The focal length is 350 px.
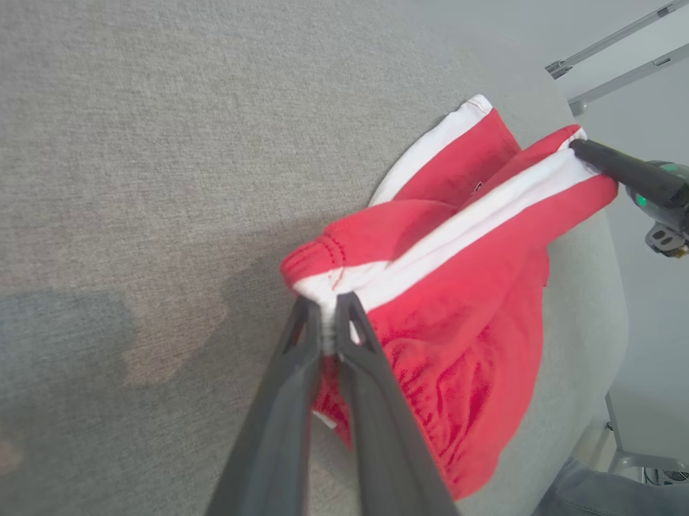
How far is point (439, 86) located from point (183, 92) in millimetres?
221

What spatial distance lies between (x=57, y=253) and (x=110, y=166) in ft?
0.123

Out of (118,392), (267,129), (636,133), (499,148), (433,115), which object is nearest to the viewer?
(118,392)

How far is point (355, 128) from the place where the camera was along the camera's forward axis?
21.8 centimetres

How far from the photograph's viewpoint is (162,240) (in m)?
0.136

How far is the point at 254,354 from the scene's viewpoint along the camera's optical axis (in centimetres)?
14.9

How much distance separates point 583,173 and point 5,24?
34.2cm

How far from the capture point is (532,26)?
2.884ft

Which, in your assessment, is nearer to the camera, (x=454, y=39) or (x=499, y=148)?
(x=499, y=148)

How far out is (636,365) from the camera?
1236mm

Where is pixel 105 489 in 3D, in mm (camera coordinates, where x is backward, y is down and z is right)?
(-111, 76, -78)

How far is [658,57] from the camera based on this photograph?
3.113ft

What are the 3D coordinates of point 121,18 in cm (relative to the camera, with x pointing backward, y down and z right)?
(-14.6, -10.5, -9.8)

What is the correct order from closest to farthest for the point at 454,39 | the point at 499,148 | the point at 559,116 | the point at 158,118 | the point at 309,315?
the point at 309,315 < the point at 158,118 < the point at 499,148 < the point at 454,39 < the point at 559,116

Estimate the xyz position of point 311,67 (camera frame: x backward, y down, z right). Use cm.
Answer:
(-20.9, -11.5, -2.0)

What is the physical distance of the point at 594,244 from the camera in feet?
1.546

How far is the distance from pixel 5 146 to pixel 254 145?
0.094 metres

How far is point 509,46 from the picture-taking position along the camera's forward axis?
46.2 cm

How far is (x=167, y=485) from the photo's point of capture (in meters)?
0.122

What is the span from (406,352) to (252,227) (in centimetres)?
8.6

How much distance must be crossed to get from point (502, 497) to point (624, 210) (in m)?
1.181

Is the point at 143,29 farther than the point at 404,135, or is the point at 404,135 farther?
the point at 404,135

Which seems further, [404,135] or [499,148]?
[499,148]
